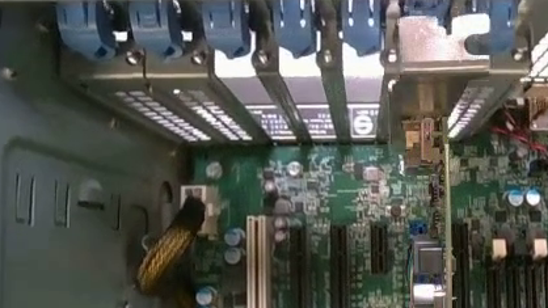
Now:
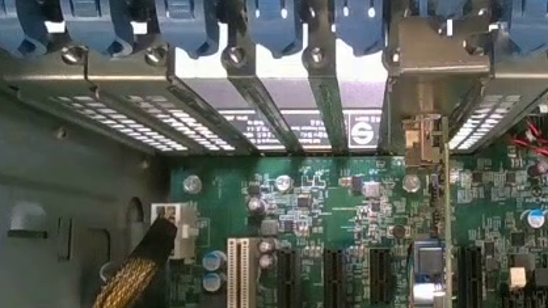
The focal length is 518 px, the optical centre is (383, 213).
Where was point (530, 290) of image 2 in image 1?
[510, 260]
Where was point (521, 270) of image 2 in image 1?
[502, 241]
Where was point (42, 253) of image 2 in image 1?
[100, 222]
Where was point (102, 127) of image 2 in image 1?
[144, 119]
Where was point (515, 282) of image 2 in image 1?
[497, 252]
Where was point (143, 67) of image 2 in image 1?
[190, 67]
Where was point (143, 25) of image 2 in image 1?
[189, 34]
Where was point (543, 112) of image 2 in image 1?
[520, 104]
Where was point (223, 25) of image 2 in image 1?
[253, 33]
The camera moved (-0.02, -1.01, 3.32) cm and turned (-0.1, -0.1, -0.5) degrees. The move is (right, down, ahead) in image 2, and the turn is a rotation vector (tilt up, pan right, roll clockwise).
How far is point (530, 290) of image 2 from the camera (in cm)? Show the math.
Same point in image 1: (510, 260)
Lens distortion: small
Corrected for the turn = (510, 260) rotated by (0.1, 0.1, 0.5) degrees = (511, 260)
Disparity in y = 260 − 290 = -30 px
Pixels from centre = 260 − 213 = 47 px
Depth = (focal length × move down − pixels from centre × move ahead) / disparity = (518 × (-1.01) − 47 × 3.32) / (-30) = (-523.18 − 156.04) / (-30) = -679.22 / (-30) = 22.6 cm
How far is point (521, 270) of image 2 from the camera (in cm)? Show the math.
Same point in image 1: (502, 241)
Lens distortion: small
Corrected for the turn = (502, 241) rotated by (0.1, 0.1, 0.5) degrees = (503, 241)
Disparity in y = 241 − 270 = -29 px
Pixels from centre = 241 − 213 = 28 px
Depth = (focal length × move down − pixels from centre × move ahead) / disparity = (518 × (-1.01) − 28 × 3.32) / (-29) = (-523.18 − 92.96) / (-29) = -616.14 / (-29) = 21.2 cm
